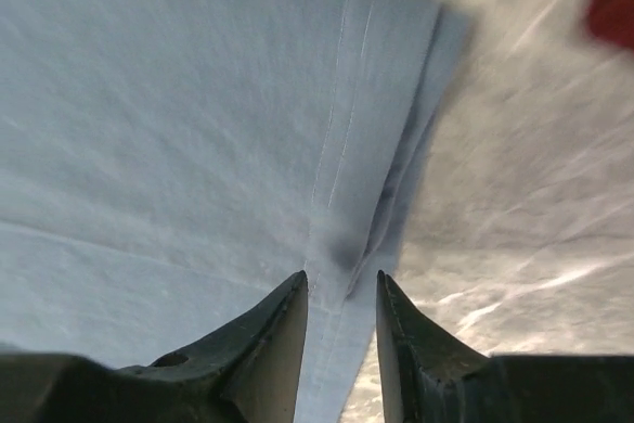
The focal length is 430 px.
Exercise: find the lateral displacement from the fingertips to the blue-grey cloth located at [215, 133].
A: 4 cm right
B: 4 cm left
B
Distance from the jaw tips to the blue-grey cloth along the approach axis?
A: 11 cm
B: 5 cm
C: 3 cm
D: 7 cm
C
